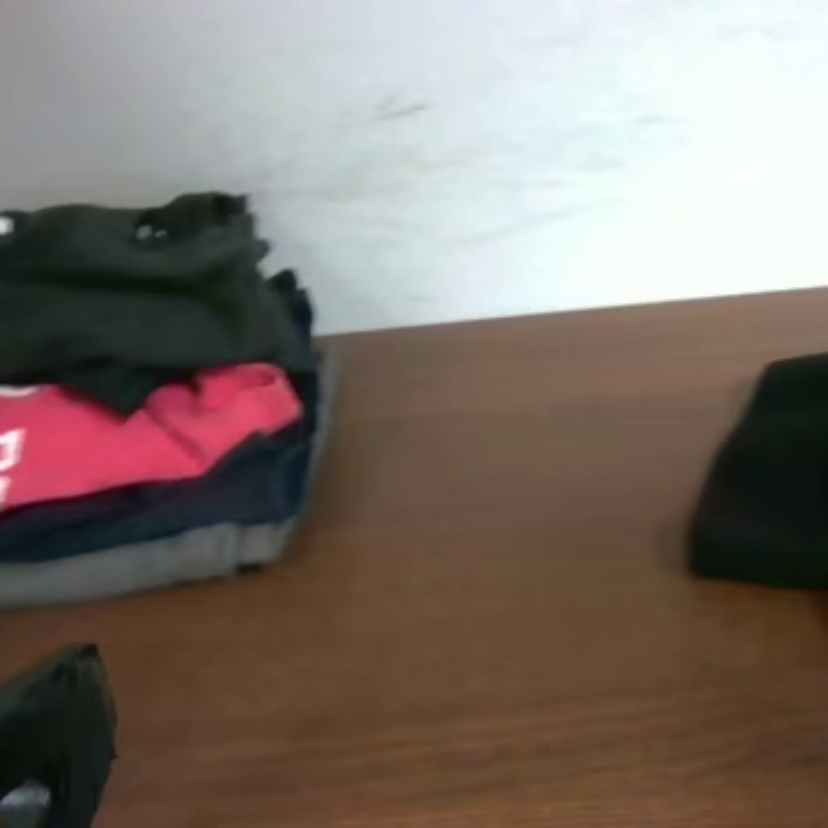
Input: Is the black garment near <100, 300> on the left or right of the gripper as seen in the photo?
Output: left
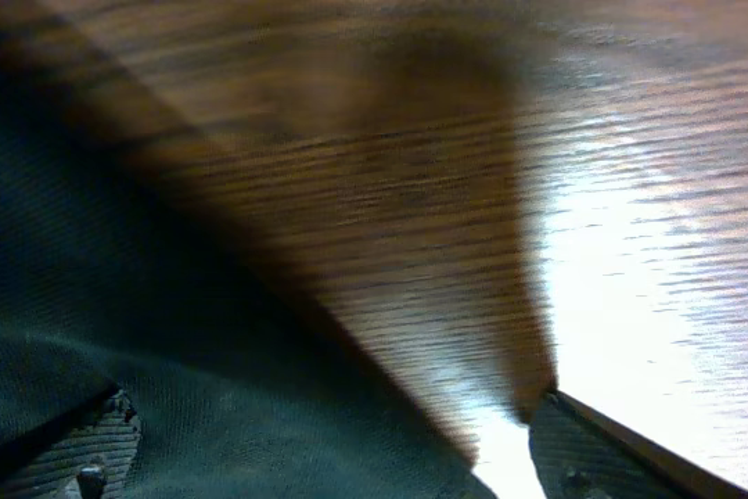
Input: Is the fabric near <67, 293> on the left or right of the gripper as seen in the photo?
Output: left
